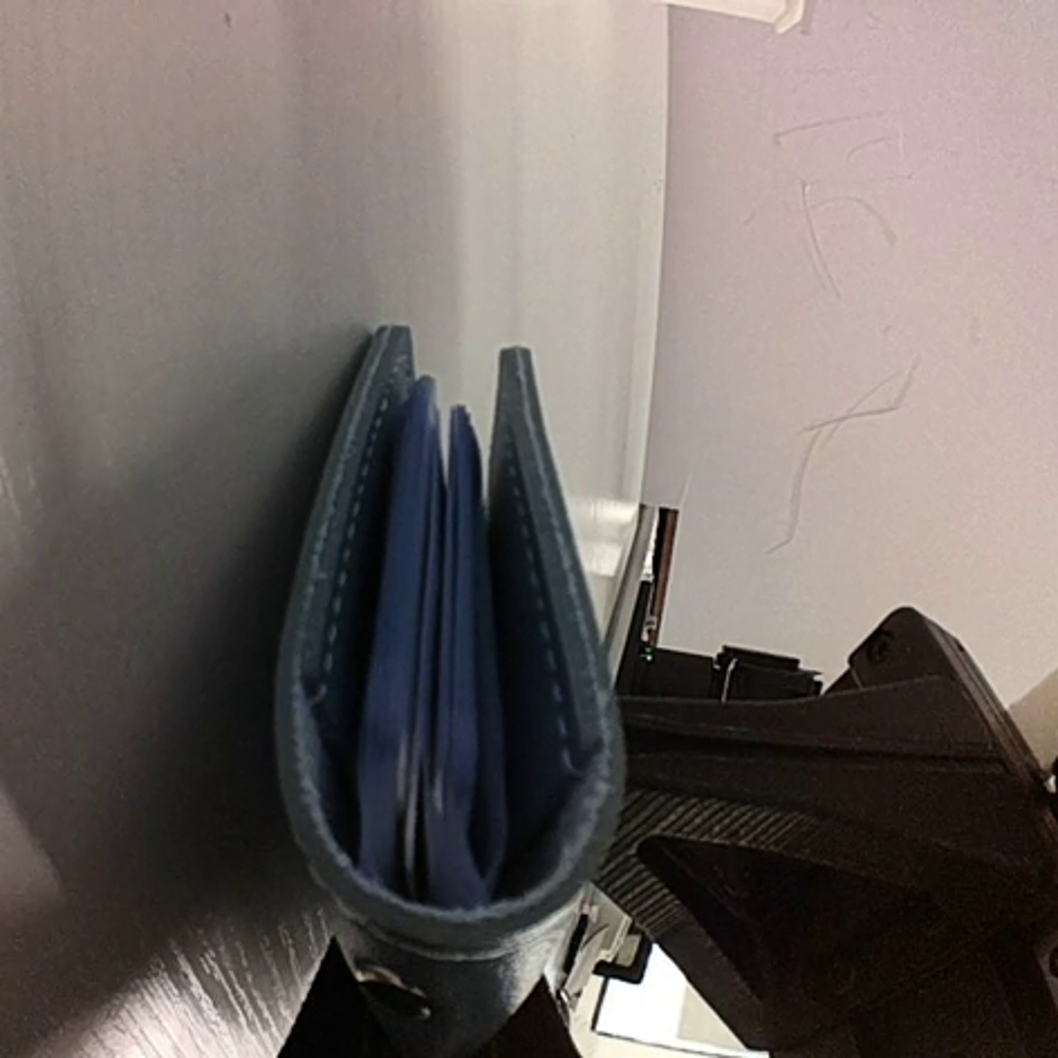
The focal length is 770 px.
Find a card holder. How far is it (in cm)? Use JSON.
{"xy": [444, 942], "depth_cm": 4.1}
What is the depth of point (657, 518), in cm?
69.8
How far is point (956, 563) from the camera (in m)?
0.600
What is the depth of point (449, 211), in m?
0.111
